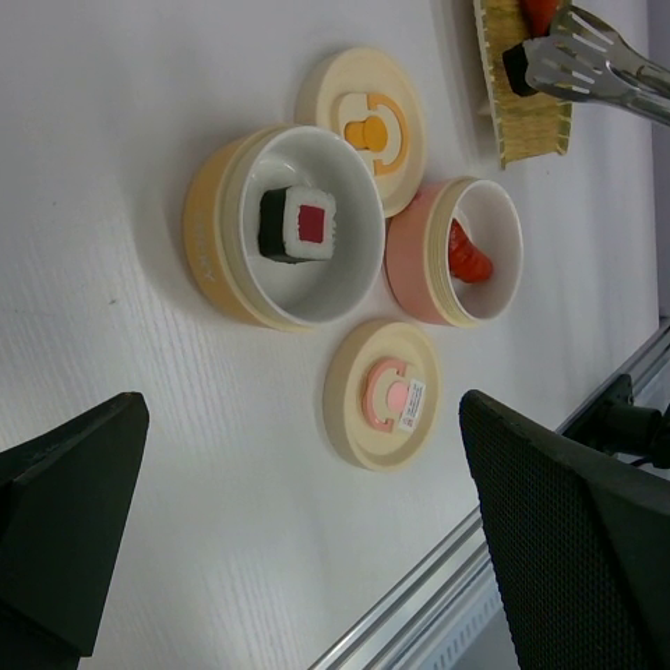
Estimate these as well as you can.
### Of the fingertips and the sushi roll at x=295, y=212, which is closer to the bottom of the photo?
The fingertips are closer to the bottom edge than the sushi roll at x=295, y=212.

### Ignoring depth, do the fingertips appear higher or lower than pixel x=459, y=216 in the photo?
In the photo, the fingertips appear lower than pixel x=459, y=216.

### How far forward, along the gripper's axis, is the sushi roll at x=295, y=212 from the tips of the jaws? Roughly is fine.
The sushi roll at x=295, y=212: 17 centimetres.

